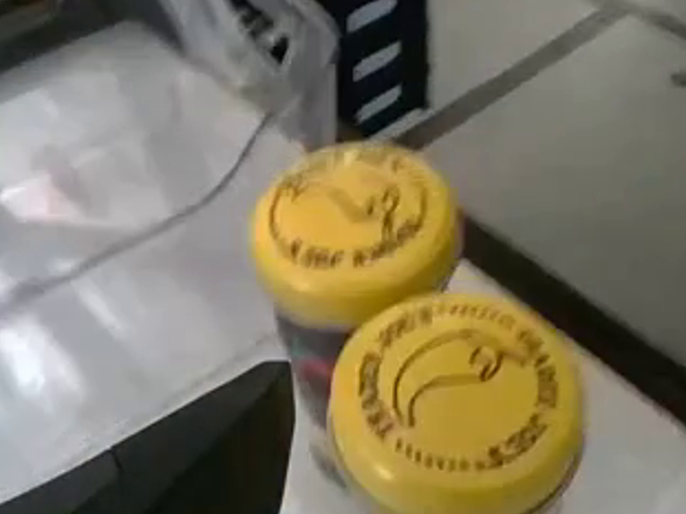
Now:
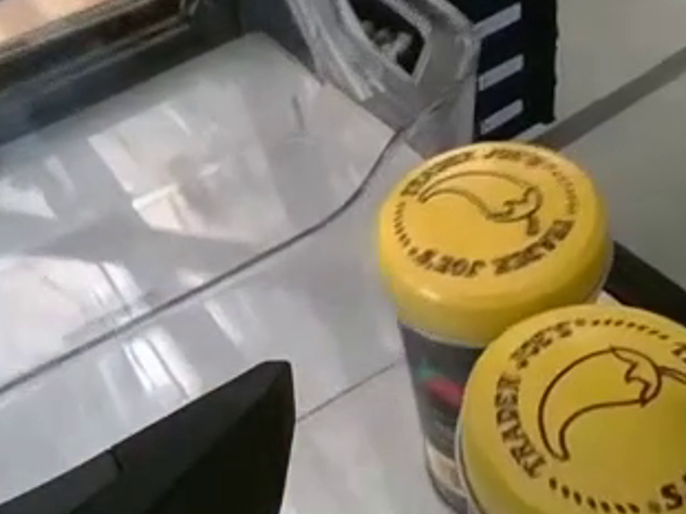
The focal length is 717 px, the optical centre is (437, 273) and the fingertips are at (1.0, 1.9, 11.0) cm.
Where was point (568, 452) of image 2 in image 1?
[414, 419]
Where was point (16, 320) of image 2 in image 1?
out of view
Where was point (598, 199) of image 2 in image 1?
[448, 198]
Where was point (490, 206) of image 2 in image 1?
[353, 204]
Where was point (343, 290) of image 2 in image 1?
[217, 269]
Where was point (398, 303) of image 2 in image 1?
[271, 293]
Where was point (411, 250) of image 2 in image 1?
[282, 242]
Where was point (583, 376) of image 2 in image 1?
[435, 355]
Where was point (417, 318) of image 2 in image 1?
[289, 306]
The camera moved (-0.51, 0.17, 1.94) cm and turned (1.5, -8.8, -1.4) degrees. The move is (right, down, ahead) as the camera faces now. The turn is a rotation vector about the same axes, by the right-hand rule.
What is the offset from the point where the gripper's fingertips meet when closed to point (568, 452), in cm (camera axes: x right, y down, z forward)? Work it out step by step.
In image 1: (414, 419)
Lens distortion: small
Without the rotation = (414, 419) rotated by (-1.5, 8.8, 1.4) degrees = (521, 440)
Parallax in x = 521 - 568 = -47 px
Pixels from centre = 521 - 437 = 84 px
Depth = (focal length · move right - pixels from centre · move ahead) / parallax = (717 · (-0.51) - 84 · 1.94) / (-47) = (-365.67 - 162.96) / (-47) = -528.63 / (-47) = 11.2 cm
Right of the camera = (x - centre x) · depth / focal length = (568 - 437) · 11.2 / 717 = 2.0 cm
Down from the camera = (y - centre y) · depth / focal length = (452 - 273) · 11.2 / 717 = 2.8 cm
Offset = (right, down, depth) - fingertips = (2.0, 2.8, 11.2) - (1.0, 1.9, 11.0) = (1.0, 0.9, 0.2) cm
Between the fingers? yes
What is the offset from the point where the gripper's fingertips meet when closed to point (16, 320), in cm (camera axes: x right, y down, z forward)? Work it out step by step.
In image 1: out of view, so can't triangulate
Depth ≈ 28.9 cm
Right of the camera = (x - centre x) · depth / focal length = (16 - 437) · 28.9 / 717 = -17.0 cm
Down from the camera = (y - centre y) · depth / focal length = (320 - 273) · 28.9 / 717 = 1.9 cm
Offset = (right, down, depth) - fingertips = (-17.0, 1.9, 28.9) - (1.0, 1.9, 11.0) = (-18.0, 0.0, 17.9) cm
Between the fingers? no
